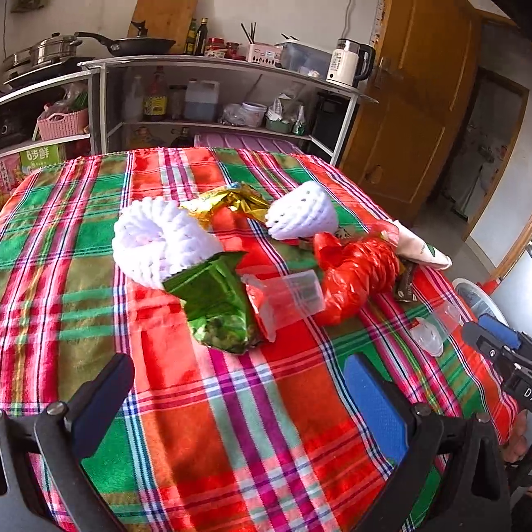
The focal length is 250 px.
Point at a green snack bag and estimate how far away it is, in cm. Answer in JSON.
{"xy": [211, 292], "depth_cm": 14.7}
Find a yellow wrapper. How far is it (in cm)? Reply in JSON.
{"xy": [238, 196], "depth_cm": 21.0}
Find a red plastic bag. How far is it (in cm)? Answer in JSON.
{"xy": [361, 268], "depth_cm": 16.5}
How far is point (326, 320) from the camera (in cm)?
16.1
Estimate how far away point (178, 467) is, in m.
0.100
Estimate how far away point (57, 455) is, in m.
0.040
